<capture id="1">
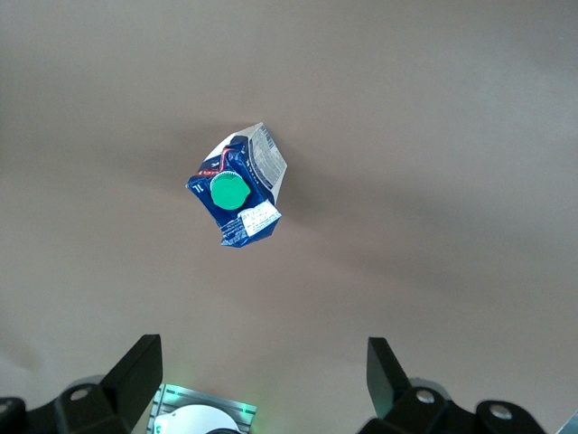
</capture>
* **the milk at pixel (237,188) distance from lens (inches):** 12.0
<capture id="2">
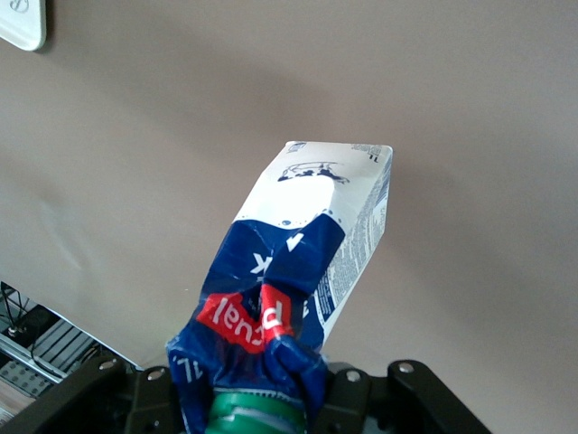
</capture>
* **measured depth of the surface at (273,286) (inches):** 4.4
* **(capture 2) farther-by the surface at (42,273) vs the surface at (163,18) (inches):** 13.7
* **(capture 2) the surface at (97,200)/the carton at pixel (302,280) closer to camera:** carton at pixel (302,280)
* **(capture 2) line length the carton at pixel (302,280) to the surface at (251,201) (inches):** 2.1
